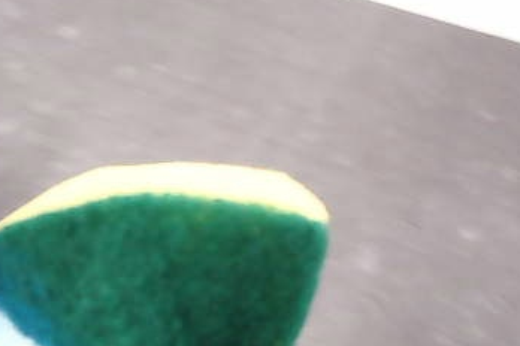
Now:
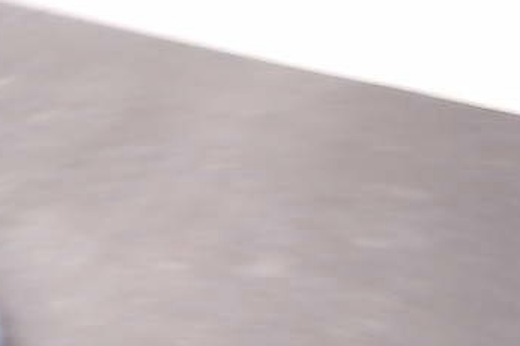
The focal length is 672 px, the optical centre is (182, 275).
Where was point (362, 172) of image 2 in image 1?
[464, 145]
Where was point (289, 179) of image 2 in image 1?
[387, 154]
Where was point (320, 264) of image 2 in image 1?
[421, 260]
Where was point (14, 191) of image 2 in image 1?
[104, 165]
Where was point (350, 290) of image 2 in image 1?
[452, 291]
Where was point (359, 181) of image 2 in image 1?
[461, 157]
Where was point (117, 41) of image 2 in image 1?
out of view
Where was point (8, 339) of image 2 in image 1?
hidden
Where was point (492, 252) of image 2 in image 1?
out of view
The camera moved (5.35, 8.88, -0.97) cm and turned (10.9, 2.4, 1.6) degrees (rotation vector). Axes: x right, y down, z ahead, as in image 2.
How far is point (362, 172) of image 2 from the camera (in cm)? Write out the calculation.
Same point in image 1: (464, 145)
Lens distortion: small
With the camera's turn undone = (464, 145) rotated by (-10.9, -2.4, -1.6) degrees = (425, 268)
Parallax in y = 268 - 172 = 96 px
Pixels from centre = 268 - 275 = -7 px
Depth = (focal length * move down - pixels from centre * move ahead) / parallax = (672 * 8.88 - (-7) * (-0.97)) / 96 = (5967.36 - 6.79) / 96 = 5960.57 / 96 = 62.1 cm
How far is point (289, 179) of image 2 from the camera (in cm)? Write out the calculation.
Same point in image 1: (387, 154)
Lens distortion: small
With the camera's turn undone = (387, 154) rotated by (-10.9, -2.4, -1.6) degrees = (352, 279)
Parallax in y = 279 - 179 = 100 px
Pixels from centre = 279 - 275 = 4 px
Depth = (focal length * move down - pixels from centre * move ahead) / parallax = (672 * 8.88 - 4 * (-0.97)) / 100 = (5967.36 - (-3.88)) / 100 = 5971.24 / 100 = 59.7 cm
